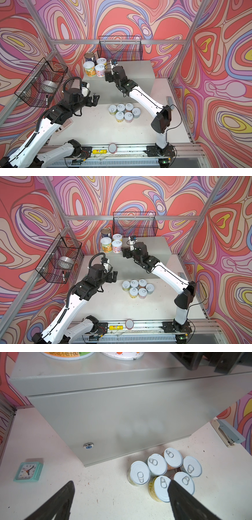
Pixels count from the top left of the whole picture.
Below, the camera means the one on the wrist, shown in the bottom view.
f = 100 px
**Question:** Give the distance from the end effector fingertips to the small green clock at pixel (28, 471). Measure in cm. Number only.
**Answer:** 41.3

